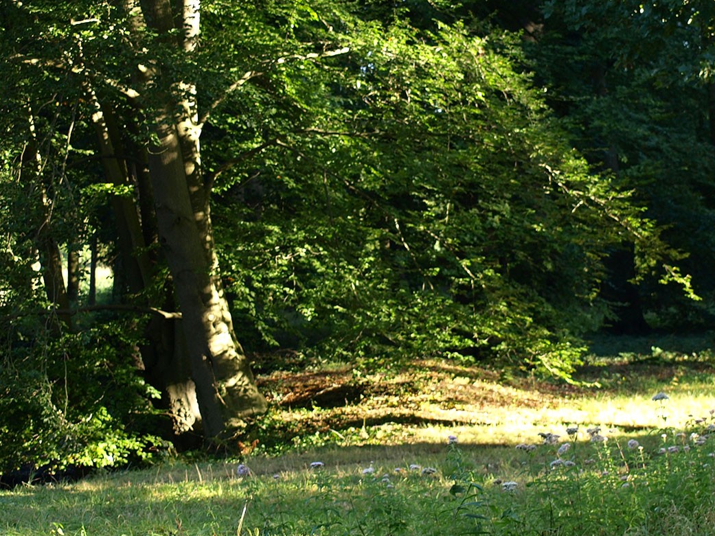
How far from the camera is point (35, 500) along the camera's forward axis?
61.5 ft

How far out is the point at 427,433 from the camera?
27.1 meters

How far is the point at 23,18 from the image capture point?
22529 millimetres

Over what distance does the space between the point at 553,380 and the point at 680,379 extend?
524 cm

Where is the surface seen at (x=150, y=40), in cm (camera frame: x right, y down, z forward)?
(-216, -236, 2270)

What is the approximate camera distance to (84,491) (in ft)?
66.2

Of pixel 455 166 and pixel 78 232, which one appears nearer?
pixel 78 232

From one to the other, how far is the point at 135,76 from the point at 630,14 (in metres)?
5.33

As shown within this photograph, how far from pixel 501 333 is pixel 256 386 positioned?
11.1 feet

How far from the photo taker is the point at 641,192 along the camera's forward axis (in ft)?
168

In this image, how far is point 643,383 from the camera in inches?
1478

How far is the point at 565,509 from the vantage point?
12.2 meters

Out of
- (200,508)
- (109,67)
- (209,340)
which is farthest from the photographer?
(209,340)

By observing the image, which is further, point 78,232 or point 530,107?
point 530,107

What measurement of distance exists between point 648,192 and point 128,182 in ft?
79.6

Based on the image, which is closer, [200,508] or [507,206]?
[200,508]

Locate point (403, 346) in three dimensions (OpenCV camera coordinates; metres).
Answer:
(0.60, 1.02, 28.28)

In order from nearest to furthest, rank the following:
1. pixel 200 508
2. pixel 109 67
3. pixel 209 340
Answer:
pixel 200 508 < pixel 109 67 < pixel 209 340

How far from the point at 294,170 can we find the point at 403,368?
3.01 m

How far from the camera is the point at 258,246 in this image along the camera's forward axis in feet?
94.4

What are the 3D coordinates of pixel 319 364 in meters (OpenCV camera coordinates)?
(-0.52, 1.30, 29.31)

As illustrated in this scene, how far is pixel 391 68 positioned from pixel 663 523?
15569mm

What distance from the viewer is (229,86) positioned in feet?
81.7
